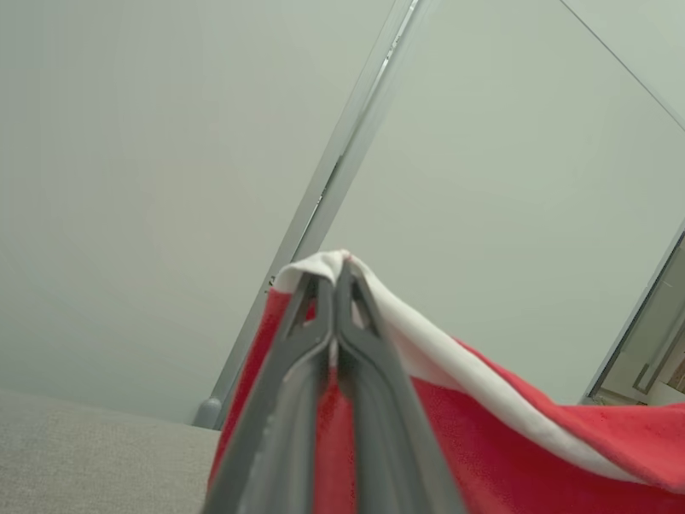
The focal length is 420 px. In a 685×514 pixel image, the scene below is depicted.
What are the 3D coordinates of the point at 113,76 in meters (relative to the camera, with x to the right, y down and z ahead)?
(-0.282, -0.223, 0.491)

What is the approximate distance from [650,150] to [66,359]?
1156mm

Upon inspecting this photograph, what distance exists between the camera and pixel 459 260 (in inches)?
32.17

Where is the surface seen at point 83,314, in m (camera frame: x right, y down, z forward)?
(-0.378, 0.085, 0.582)

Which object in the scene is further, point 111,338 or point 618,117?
point 618,117

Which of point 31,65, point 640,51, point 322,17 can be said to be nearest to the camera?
point 31,65

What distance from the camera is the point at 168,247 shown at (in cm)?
60.6

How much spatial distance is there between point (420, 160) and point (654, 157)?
0.561 meters

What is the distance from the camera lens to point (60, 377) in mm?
600

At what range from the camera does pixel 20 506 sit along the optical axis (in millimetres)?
247

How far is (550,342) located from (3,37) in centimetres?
112.9

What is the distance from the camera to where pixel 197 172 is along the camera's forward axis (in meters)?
0.583

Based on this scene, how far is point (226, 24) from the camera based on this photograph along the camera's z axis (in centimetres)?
52.6

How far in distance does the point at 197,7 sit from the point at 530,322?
0.876 m

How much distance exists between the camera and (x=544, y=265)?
900mm

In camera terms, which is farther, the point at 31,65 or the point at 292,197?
the point at 292,197

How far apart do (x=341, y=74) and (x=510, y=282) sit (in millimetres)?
548

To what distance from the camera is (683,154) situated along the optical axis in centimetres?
91.9

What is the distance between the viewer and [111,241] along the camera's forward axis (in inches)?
22.16

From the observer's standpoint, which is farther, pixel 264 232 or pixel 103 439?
pixel 264 232

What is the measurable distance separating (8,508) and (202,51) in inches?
20.22

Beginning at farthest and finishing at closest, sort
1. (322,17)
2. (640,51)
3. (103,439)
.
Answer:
1. (640,51)
2. (322,17)
3. (103,439)

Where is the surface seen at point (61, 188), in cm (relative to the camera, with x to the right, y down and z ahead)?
(-36.0, -8.8, 51.0)
